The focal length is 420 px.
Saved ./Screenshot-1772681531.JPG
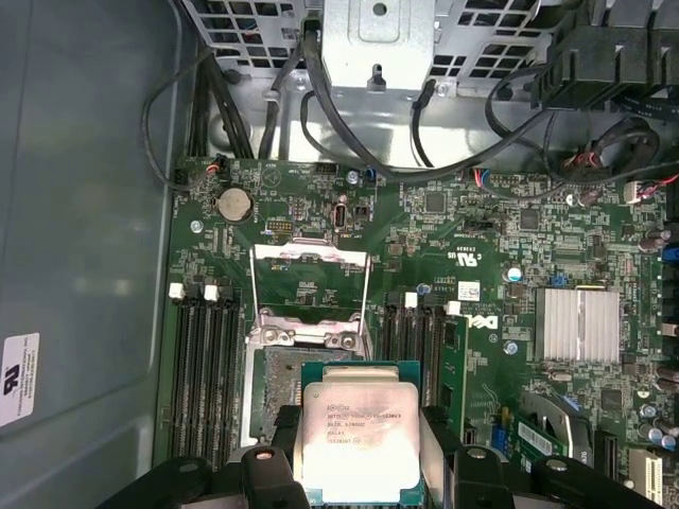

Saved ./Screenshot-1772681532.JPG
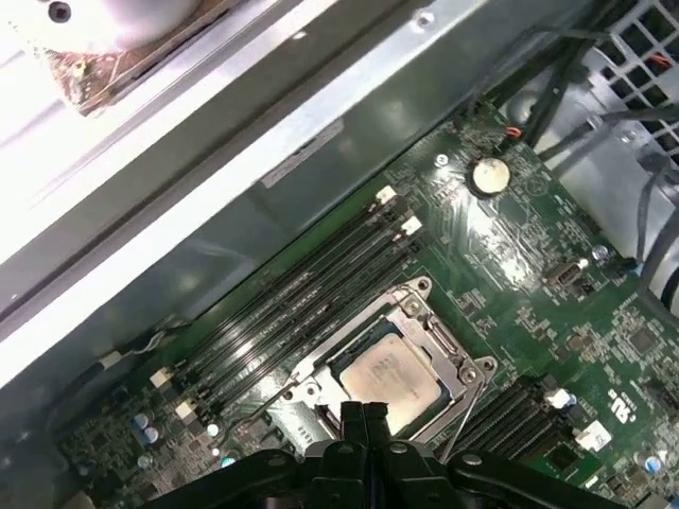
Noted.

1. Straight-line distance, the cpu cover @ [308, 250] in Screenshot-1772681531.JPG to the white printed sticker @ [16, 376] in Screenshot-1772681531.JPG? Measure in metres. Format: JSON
{"estimate_m": 0.15}
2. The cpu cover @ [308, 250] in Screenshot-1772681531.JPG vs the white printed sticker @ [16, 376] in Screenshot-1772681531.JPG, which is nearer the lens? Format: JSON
{"estimate": "white printed sticker"}
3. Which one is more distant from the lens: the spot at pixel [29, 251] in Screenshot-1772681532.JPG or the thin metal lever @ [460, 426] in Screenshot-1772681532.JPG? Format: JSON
{"estimate": "thin metal lever @ [460, 426] in Screenshot-1772681532.JPG"}
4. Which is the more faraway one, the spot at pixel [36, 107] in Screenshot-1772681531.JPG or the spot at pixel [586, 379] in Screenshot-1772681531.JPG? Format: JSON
{"estimate": "spot at pixel [586, 379] in Screenshot-1772681531.JPG"}
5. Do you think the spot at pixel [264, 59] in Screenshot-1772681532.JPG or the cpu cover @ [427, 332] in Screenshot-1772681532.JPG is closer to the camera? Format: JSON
{"estimate": "spot at pixel [264, 59] in Screenshot-1772681532.JPG"}
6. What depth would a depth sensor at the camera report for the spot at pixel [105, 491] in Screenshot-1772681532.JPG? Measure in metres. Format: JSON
{"estimate_m": 0.21}
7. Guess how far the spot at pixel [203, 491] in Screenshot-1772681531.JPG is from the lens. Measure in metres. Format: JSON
{"estimate_m": 0.10}
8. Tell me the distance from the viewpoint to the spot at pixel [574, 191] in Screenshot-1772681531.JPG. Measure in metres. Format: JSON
{"estimate_m": 0.26}
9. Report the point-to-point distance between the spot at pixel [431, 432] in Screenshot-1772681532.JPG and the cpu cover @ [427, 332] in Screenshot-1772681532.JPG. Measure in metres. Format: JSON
{"estimate_m": 0.05}
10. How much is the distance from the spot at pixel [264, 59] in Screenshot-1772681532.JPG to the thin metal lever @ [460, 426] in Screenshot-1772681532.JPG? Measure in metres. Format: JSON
{"estimate_m": 0.21}
